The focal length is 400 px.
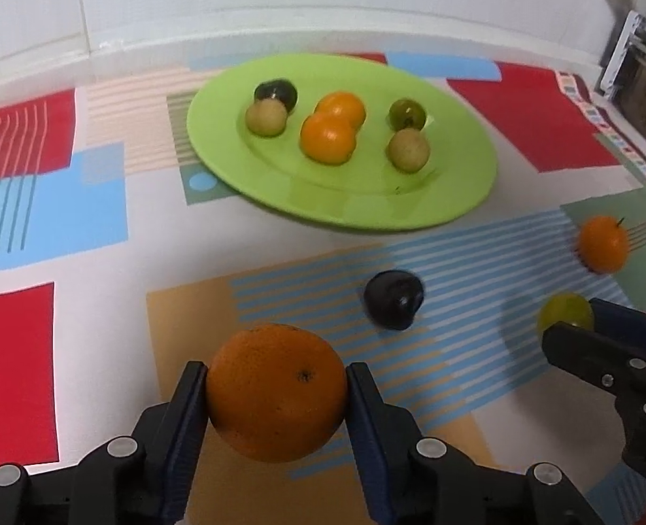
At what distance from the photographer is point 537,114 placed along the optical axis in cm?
37.7

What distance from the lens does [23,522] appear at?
0.153 feet

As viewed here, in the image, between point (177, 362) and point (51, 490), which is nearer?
point (51, 490)

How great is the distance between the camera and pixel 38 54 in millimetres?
245

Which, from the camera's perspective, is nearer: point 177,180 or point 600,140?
point 177,180

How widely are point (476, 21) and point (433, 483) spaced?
1.576ft

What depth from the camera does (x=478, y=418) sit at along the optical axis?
0.164 m

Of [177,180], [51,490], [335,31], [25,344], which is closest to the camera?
[51,490]

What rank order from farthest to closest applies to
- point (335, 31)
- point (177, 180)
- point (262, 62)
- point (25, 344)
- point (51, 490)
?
point (335, 31) → point (262, 62) → point (177, 180) → point (25, 344) → point (51, 490)

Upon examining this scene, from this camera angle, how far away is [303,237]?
0.216 meters

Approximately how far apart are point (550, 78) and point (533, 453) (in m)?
0.488

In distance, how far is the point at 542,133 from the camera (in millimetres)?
351

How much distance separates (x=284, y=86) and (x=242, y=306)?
16.9cm

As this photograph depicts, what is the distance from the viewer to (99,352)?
157 millimetres

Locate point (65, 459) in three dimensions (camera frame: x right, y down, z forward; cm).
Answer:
(-10.2, 8.1, 12.4)

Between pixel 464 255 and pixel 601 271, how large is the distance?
0.359 ft

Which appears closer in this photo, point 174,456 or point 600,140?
point 174,456

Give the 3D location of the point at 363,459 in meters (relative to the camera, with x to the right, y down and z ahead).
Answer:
(0.011, 0.047, 0.087)

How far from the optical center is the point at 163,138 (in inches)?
10.23

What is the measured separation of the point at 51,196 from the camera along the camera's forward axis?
0.699ft

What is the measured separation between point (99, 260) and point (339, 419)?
0.155 metres

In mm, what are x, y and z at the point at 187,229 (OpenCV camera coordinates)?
(-74, -18, 209)

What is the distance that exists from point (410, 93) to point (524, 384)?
0.815 ft
